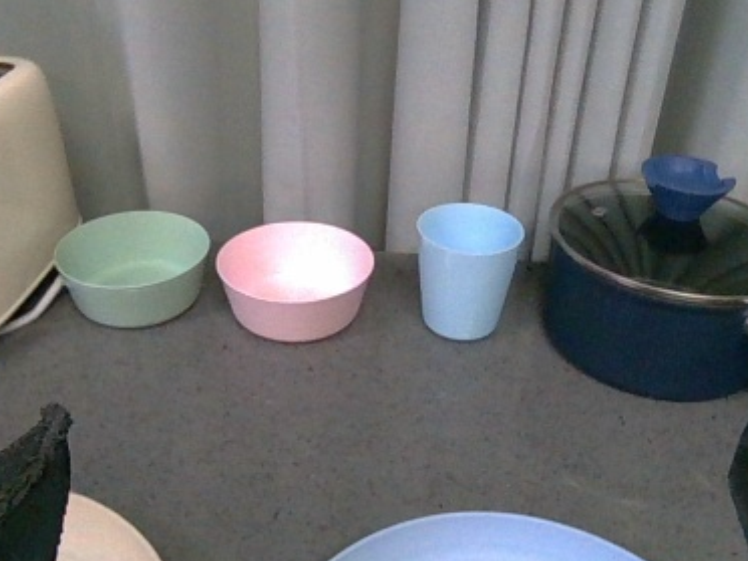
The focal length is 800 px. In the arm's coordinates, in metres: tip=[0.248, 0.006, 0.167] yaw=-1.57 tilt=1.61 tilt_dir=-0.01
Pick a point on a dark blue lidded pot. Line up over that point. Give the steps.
Dark blue lidded pot: pixel (670, 286)
Spot straight below the gripper: below the image
Gap right in the image ≈ 0.197 m
Gap up in the image ≈ 0.349 m
Image right, in the arm's axes = (cos(yaw), sin(yaw)) = (cos(-1.57), sin(-1.57)) = (0.001, -1.000)
Image up, in the arm's axes = (-sin(yaw), cos(yaw)) = (1.000, 0.001)
Move = gap right × image right + gap up × image up = 0.197 × (0.001, -1.000) + 0.349 × (1.000, 0.001) = (0.349, -0.197) m
Goal = tip + move = (0.248, 0.006) + (0.349, -0.197) = (0.597, -0.191) m
Distance to move = √(0.349² + (-0.197)²) = 0.401 m
Lined up already (within 0.02 m)? 0.401 ≥ 0.02, so no
